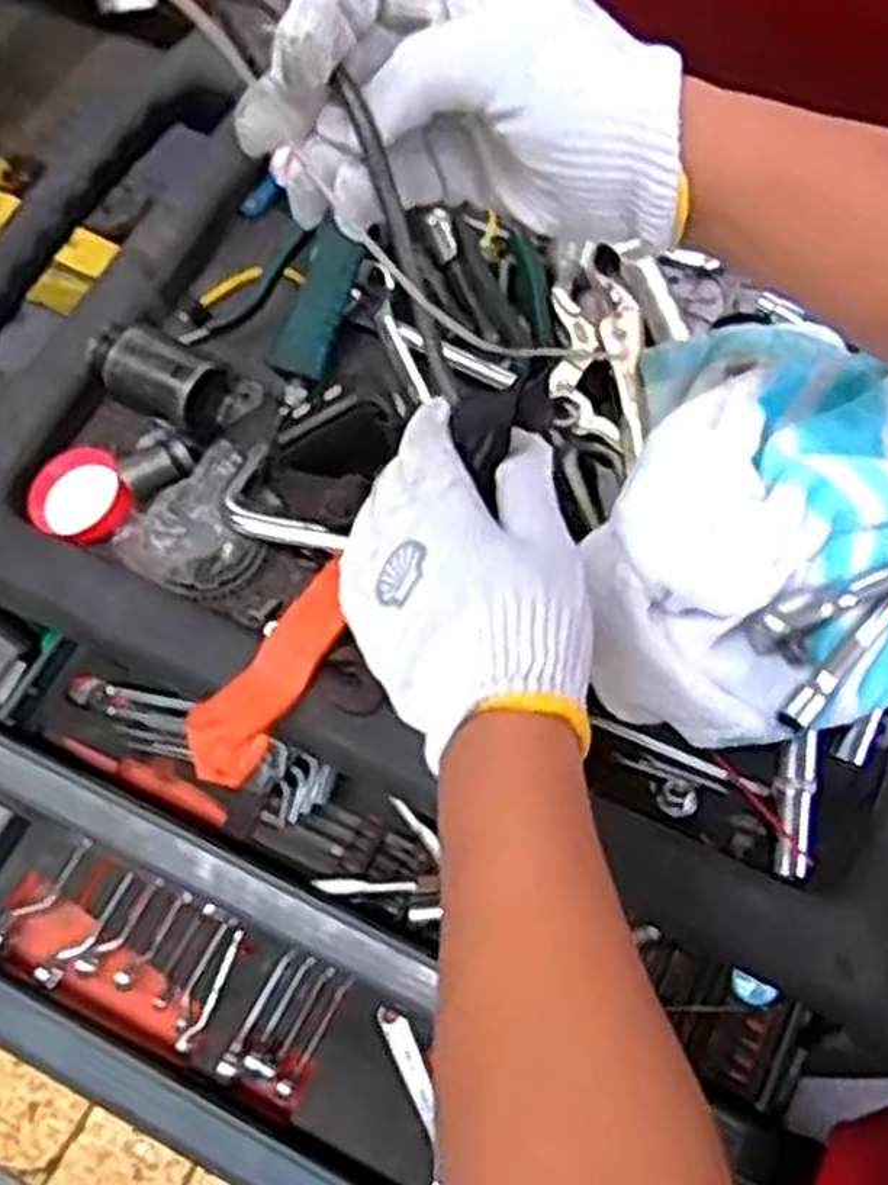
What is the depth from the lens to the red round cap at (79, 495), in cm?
62.2
